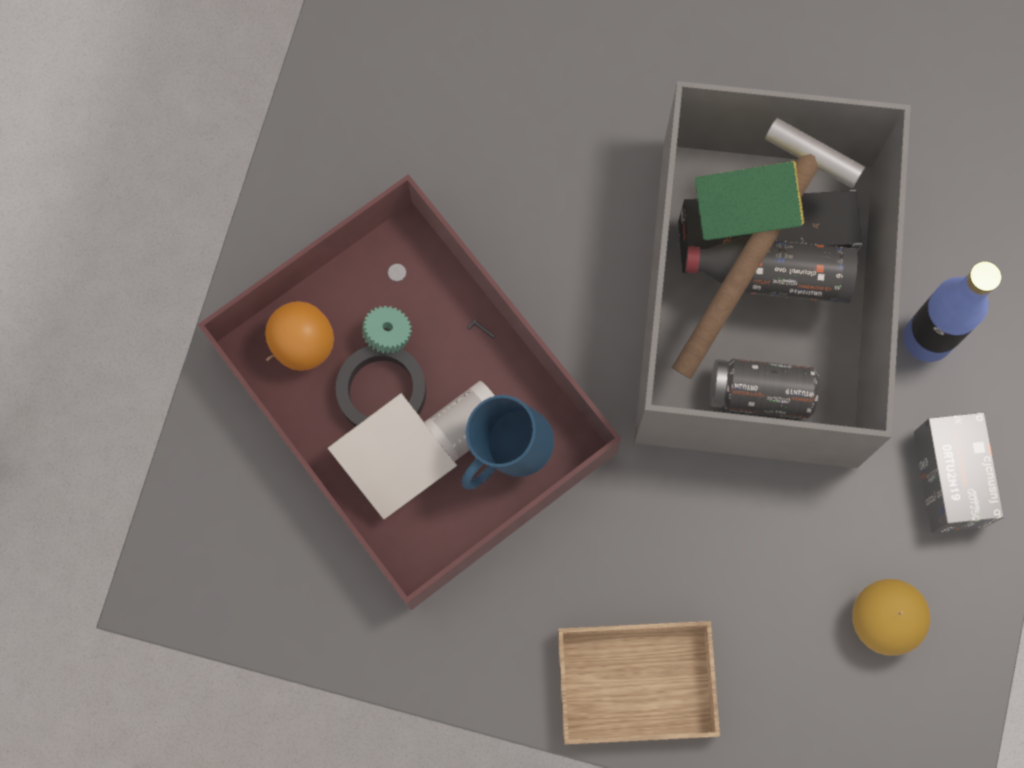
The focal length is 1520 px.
What's the z-distance of the spot at x=993, y=282 from the camera in m? 1.57 m.
What's the z-distance of the spot at x=415, y=668 from the camera in m? 1.71 m.
What's the z-distance of the tile at pixel x=392, y=456 from the camera in m? 1.71 m.
